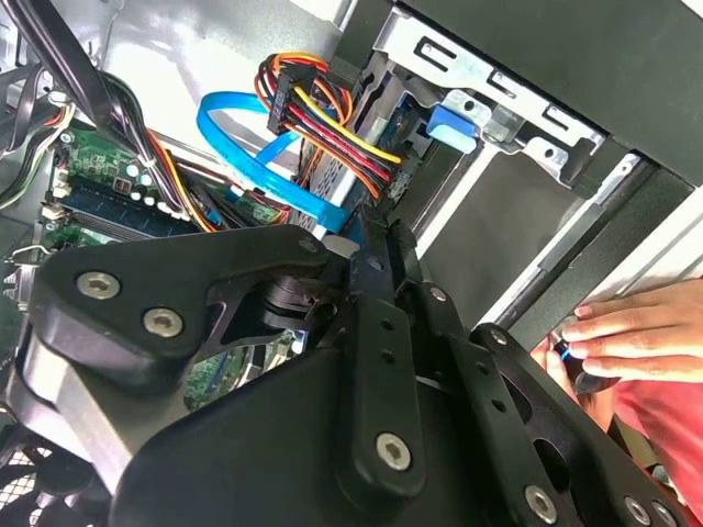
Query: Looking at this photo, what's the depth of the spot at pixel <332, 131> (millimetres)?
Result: About 149 mm.
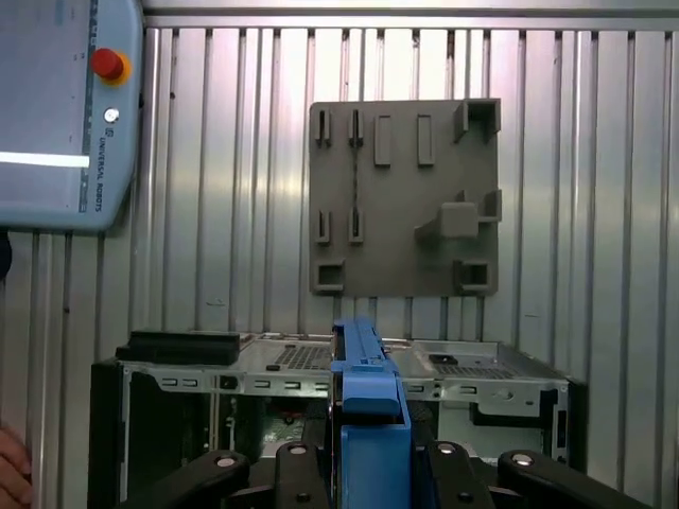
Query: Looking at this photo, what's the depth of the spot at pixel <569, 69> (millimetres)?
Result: About 469 mm.
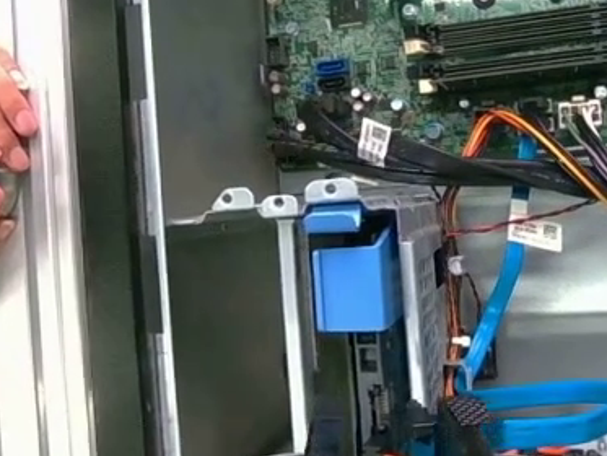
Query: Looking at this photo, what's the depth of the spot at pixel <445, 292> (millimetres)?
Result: About 273 mm.
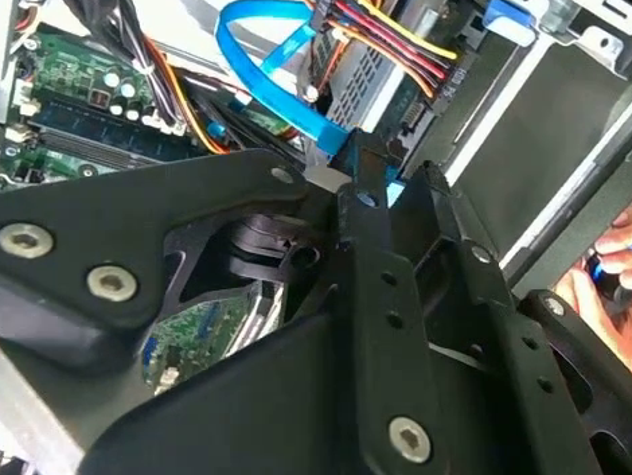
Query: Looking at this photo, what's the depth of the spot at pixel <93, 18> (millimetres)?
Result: About 206 mm.
